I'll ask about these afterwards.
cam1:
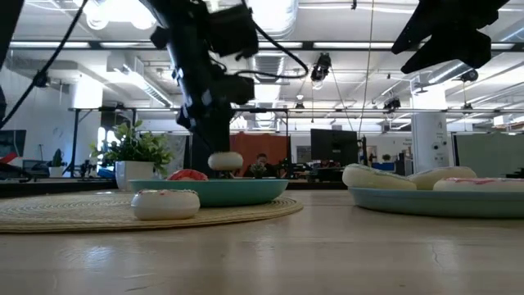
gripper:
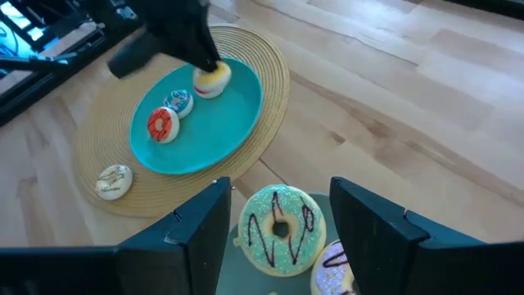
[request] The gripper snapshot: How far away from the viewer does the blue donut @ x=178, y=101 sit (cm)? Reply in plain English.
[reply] I'd estimate 39.1 centimeters.
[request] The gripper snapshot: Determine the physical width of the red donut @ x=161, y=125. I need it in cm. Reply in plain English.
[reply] I'd put it at 4.3 centimeters.
